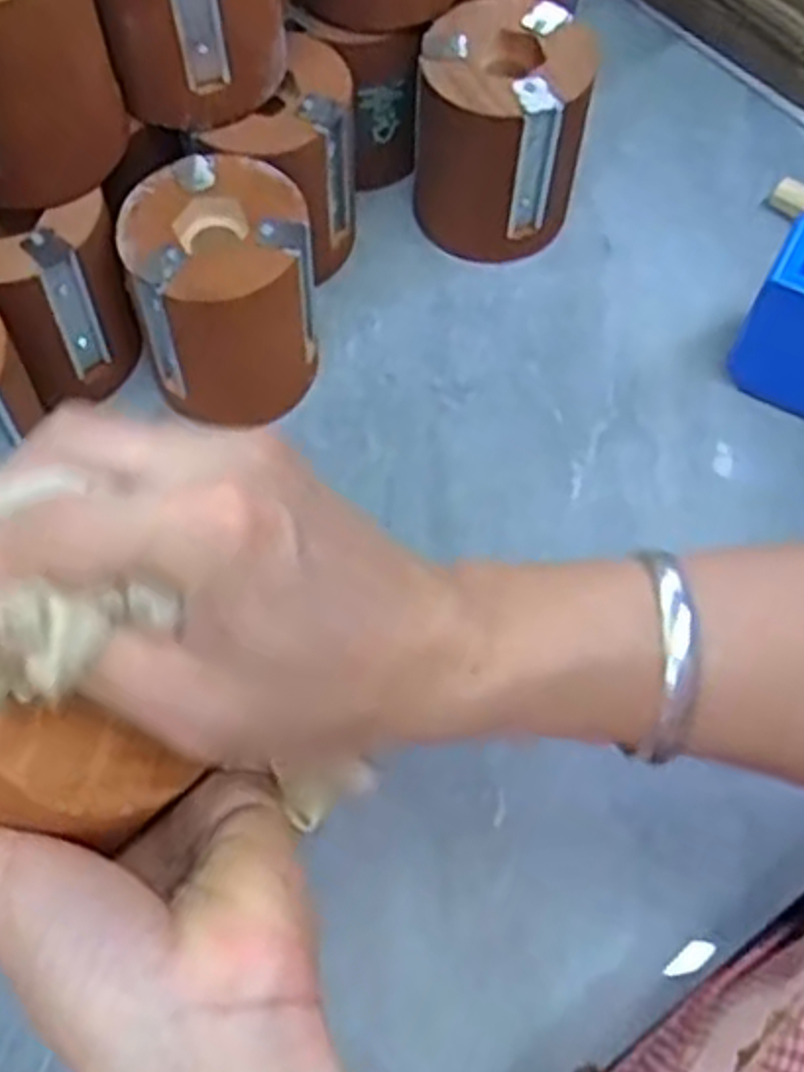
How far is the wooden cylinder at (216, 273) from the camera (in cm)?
50.6
